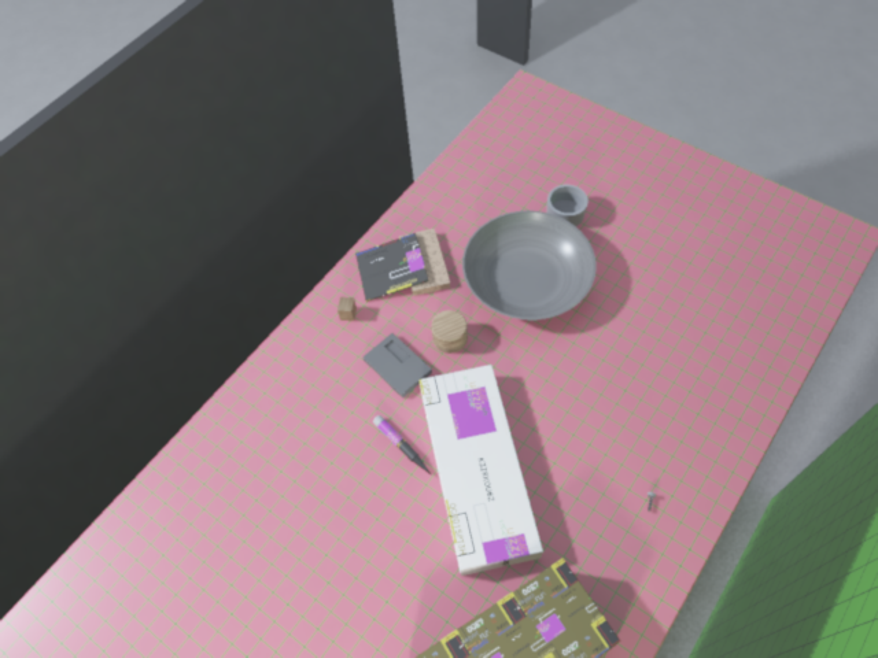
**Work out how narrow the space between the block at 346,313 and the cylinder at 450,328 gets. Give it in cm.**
10.8 centimetres.

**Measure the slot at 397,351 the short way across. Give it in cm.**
1.4 centimetres.

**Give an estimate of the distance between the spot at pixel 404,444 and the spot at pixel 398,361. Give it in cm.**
11.3 centimetres.

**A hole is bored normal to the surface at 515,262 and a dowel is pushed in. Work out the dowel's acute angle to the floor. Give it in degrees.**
90°.

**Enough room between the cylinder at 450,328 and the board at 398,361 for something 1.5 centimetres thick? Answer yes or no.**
Yes.

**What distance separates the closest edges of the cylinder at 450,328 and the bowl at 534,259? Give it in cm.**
2.9 centimetres.

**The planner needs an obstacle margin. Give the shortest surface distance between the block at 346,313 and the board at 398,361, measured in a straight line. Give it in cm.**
5.3 centimetres.

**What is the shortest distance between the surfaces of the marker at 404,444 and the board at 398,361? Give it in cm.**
3.5 centimetres.

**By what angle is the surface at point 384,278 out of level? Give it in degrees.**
11°.

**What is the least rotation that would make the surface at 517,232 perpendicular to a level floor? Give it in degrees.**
51°.

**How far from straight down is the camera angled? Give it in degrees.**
30°.

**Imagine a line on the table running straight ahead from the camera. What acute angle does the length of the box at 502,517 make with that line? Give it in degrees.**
7°.

